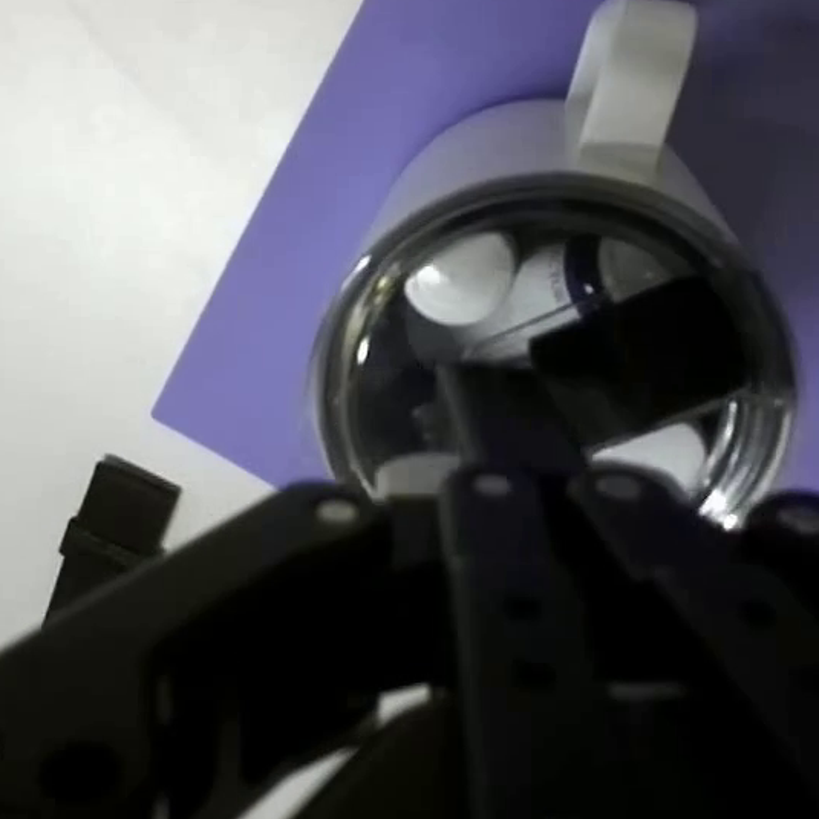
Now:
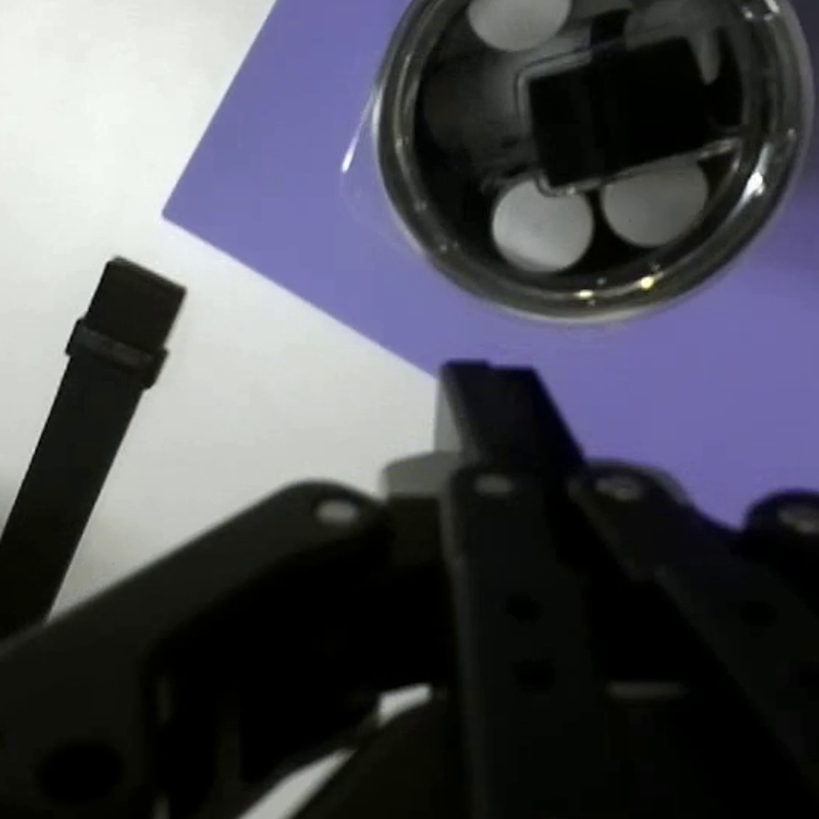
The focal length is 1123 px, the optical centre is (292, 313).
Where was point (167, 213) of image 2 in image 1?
[157, 413]
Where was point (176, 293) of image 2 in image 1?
[170, 493]
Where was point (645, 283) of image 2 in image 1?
hidden
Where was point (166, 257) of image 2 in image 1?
[158, 457]
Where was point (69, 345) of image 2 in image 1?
[63, 545]
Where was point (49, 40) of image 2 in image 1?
[28, 241]
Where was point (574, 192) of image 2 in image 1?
hidden
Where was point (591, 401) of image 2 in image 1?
hidden
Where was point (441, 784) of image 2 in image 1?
on the gripper
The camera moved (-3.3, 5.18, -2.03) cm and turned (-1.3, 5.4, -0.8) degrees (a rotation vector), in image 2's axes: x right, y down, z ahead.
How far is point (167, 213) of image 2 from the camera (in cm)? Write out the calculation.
In image 1: (157, 413)
Lens distortion: small
With the camera's turn undone = (157, 413) rotated by (1.3, -5.4, 0.8) degrees = (47, 386)
Disparity in y = 386 − 213 = 173 px
Pixels from centre = 386 − 313 = 73 px
Depth = (focal length × move down − pixels from centre × move ahead) ÷ disparity = (1123 × 5.18 − 73 × (-2.03)) ÷ 173 = (5817.14 − (-148.19)) ÷ 173 = 5965.33 ÷ 173 = 34.5 cm
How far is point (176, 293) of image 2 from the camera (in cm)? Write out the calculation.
In image 1: (170, 493)
Lens distortion: small
With the camera's turn undone = (170, 493) rotated by (1.3, -5.4, 0.8) degrees = (60, 467)
Disparity in y = 467 − 293 = 174 px
Pixels from centre = 467 − 313 = 154 px
Depth = (focal length × move down − pixels from centre × move ahead) ÷ disparity = (1123 × 5.18 − 154 × (-2.03)) ÷ 174 = (5817.14 − (-312.62)) ÷ 174 = 6129.76 ÷ 174 = 35.2 cm
